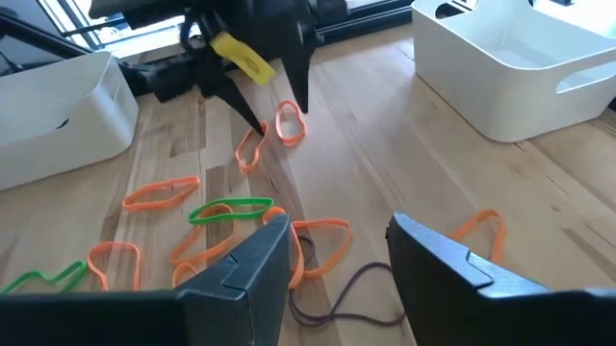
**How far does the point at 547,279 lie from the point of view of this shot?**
About 20.5cm

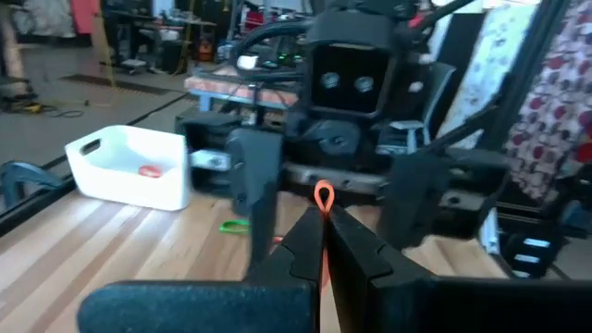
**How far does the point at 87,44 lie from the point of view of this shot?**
About 520.2cm

